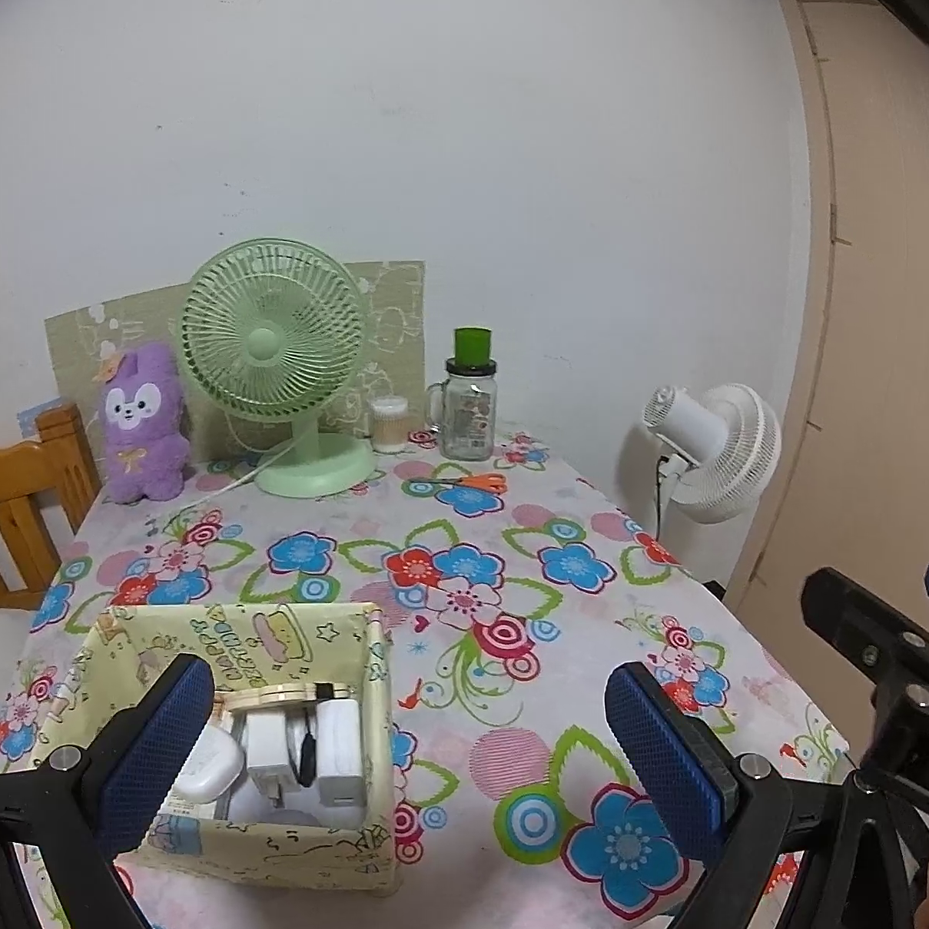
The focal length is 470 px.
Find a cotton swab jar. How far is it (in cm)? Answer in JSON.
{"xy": [390, 425], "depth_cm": 69.0}
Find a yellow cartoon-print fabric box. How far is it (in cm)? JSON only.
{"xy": [279, 851], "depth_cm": 16.0}
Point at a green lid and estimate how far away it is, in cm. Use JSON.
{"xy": [473, 346], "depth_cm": 59.8}
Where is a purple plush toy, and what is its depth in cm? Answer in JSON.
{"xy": [144, 425], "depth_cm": 56.1}
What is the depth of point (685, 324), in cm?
80.4
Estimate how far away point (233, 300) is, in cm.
42.7
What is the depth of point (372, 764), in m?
0.20
